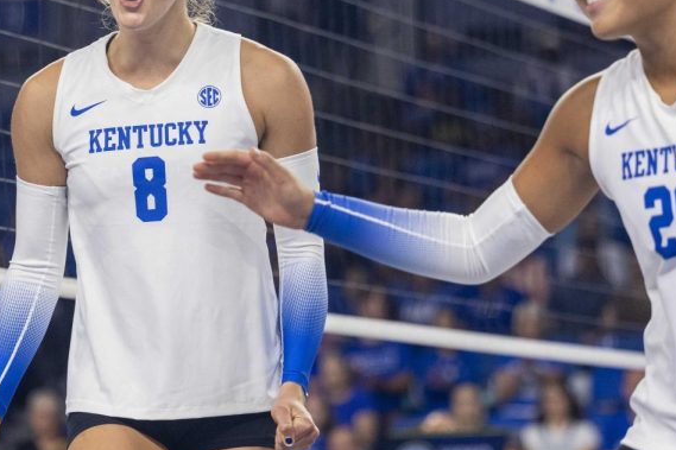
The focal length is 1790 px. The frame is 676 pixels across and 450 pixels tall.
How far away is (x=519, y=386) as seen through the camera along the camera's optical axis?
12349 mm

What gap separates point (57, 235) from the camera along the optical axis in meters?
4.45

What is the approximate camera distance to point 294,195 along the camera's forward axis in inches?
152

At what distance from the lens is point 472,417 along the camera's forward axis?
1106 cm

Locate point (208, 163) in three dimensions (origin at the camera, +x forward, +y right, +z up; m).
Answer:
(3.72, -0.27, 0.13)

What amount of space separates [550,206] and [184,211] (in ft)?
2.86

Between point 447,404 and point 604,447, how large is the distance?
1215 mm

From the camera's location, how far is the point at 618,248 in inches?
538

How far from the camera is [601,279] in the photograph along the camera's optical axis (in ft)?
44.1

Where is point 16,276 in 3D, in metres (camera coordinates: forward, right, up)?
(4.42, -0.80, -0.13)

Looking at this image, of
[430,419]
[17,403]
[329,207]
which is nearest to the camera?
[329,207]

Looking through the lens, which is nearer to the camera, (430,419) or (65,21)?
(430,419)

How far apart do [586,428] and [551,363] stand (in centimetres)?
246

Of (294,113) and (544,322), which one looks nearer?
(294,113)

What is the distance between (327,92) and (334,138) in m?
0.73

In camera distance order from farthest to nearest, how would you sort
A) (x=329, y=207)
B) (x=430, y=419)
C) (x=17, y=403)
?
(x=17, y=403)
(x=430, y=419)
(x=329, y=207)

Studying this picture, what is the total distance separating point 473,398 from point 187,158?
7039 millimetres

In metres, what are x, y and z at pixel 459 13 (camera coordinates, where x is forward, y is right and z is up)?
(14.23, 0.96, 1.68)

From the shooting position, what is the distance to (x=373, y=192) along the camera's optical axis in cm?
1255

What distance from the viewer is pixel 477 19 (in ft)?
47.8

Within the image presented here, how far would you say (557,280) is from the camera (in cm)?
1330

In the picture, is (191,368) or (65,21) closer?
(191,368)

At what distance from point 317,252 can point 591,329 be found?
28.1ft
